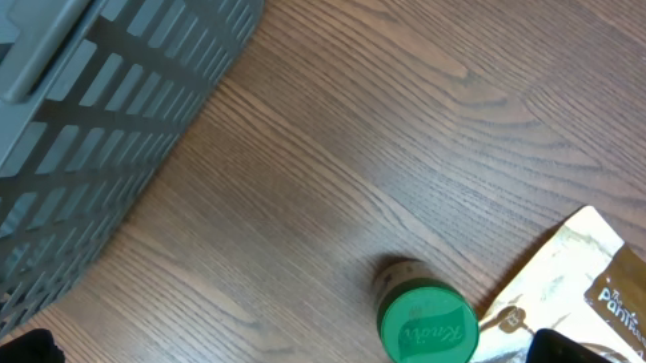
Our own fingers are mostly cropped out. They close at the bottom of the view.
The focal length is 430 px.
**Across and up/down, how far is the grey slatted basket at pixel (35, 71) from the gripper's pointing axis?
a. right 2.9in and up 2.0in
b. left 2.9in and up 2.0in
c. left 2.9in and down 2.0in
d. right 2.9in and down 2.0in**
b. left 2.9in and up 2.0in

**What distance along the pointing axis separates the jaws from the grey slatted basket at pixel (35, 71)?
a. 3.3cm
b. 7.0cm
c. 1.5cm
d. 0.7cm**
b. 7.0cm

